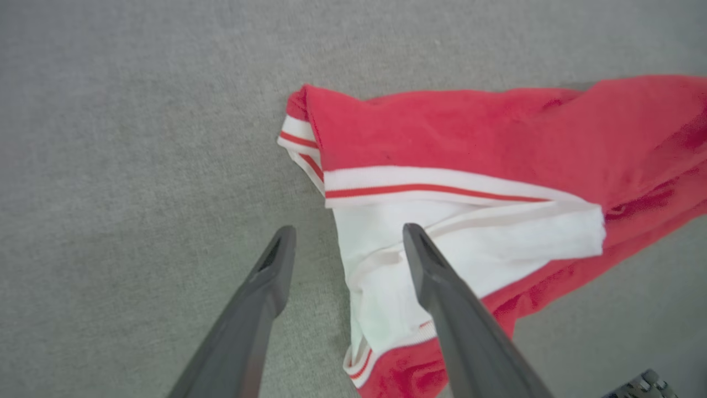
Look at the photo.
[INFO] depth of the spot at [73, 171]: 0.159 meters
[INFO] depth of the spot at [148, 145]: 0.167 meters
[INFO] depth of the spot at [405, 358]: 0.162 meters
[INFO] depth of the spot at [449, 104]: 0.177 meters
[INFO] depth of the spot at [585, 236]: 0.171 meters
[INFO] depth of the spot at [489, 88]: 0.210 meters
